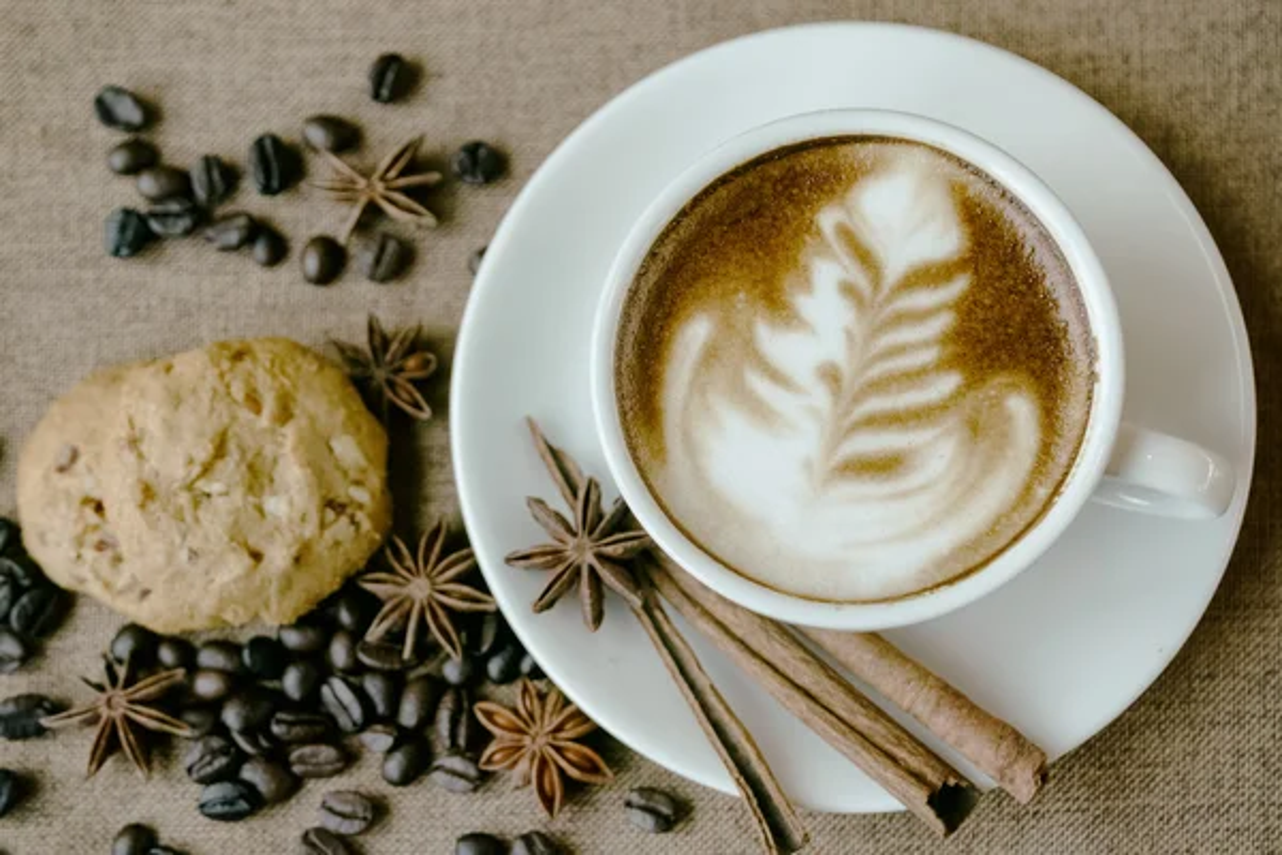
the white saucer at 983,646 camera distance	37cm
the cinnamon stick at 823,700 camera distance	37cm
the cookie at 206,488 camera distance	40cm
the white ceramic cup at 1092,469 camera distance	33cm
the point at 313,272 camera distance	41cm
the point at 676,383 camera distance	34cm
